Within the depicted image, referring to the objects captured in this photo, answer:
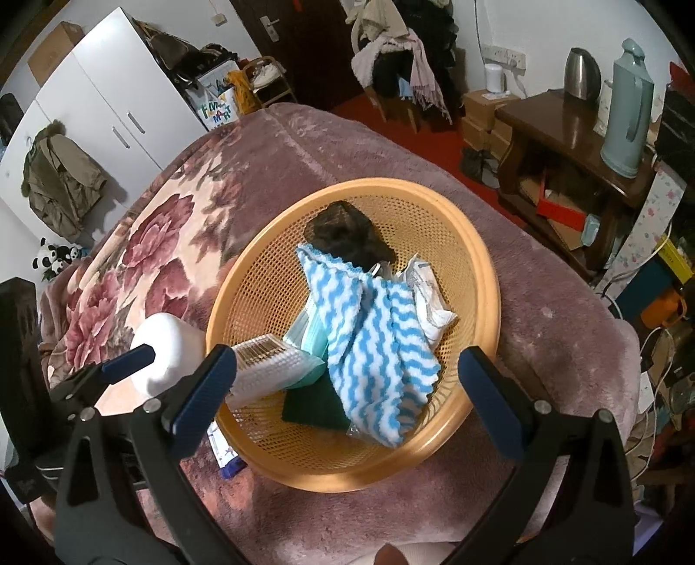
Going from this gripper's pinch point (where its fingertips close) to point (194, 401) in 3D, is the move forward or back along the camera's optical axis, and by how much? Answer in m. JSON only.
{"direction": "back", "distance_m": 0.057}

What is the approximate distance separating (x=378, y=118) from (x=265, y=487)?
6.616 ft

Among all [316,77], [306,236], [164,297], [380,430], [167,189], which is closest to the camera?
[380,430]

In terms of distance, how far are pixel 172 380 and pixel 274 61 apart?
1.771 metres

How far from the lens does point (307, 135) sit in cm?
60.8

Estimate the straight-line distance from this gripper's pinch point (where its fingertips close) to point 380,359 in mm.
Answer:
92

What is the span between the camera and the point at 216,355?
0.096 meters

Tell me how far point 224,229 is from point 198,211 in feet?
0.652

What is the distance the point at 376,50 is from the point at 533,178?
99.8 centimetres

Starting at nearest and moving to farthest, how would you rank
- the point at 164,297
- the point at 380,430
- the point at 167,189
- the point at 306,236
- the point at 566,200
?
the point at 380,430 < the point at 306,236 < the point at 164,297 < the point at 566,200 < the point at 167,189

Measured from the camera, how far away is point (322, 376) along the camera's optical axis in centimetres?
23.7

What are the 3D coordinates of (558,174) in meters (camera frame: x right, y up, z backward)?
(0.838, 0.401, -0.735)

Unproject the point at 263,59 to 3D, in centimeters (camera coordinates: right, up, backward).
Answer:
(-49.9, 135.0, -119.8)

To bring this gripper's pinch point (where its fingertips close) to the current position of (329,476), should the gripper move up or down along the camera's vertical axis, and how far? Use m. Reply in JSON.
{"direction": "down", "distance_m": 0.086}

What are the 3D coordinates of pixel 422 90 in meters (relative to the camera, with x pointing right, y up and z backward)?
(0.397, 0.937, -1.065)

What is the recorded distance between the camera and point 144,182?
1.334 meters

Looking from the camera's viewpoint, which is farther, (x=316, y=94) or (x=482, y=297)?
(x=316, y=94)

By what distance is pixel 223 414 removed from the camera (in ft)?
0.662

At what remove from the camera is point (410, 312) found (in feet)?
0.721

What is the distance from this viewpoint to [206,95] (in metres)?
1.264

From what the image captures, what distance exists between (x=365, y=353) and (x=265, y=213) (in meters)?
0.362

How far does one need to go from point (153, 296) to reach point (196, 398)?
60.2 cm

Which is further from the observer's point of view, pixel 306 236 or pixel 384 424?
pixel 306 236

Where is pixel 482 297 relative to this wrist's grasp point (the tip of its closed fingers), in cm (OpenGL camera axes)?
(8.2, 2.5, -1.5)

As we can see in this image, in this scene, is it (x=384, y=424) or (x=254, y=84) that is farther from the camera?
(x=254, y=84)

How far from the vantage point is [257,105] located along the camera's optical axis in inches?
54.90

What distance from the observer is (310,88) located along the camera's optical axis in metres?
1.810
